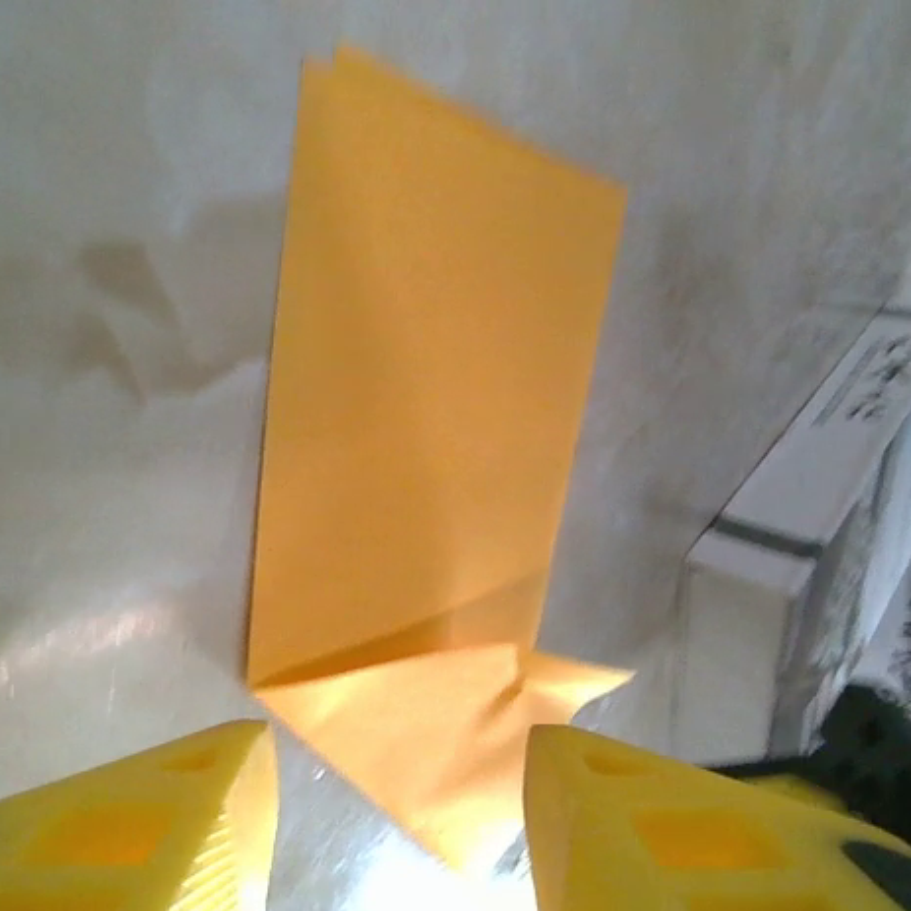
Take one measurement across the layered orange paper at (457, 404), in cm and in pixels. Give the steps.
True size: about 16.3 cm
Edge pixels: (423, 842), (480, 120)
Apparent size = sqrt((480 - 423)^2 + (842 - 120)^2) = 724 px
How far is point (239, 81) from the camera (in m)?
0.10
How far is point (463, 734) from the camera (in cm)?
18.0
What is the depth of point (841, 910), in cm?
5.5
